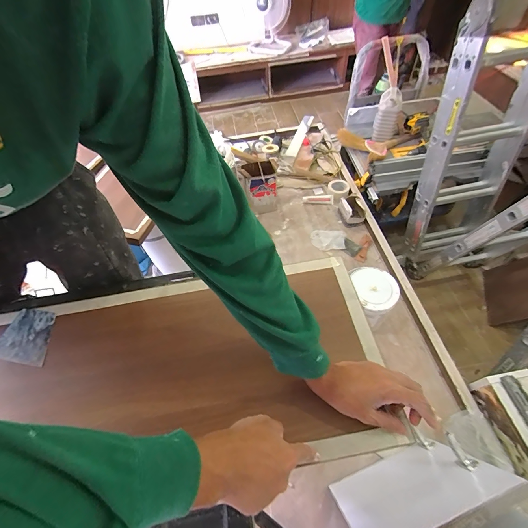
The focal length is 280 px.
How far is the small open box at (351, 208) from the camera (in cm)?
133.7
